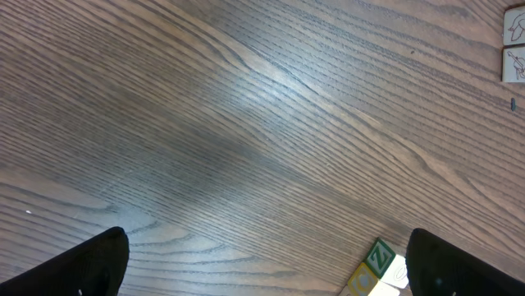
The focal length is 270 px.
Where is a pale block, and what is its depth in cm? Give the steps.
Location: (513, 75)
Edge pixels: (513, 48), (513, 81)
Size in pixels = 81 − 48 = 33 px
Physical size ≈ 2.9 cm
Distance from the camera = focal length × physical size / size in pixels = 270 × 2.9 / 33 = 23.7 cm
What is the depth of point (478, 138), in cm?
26.3
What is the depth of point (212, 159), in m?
0.22
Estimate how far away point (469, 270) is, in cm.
6.5
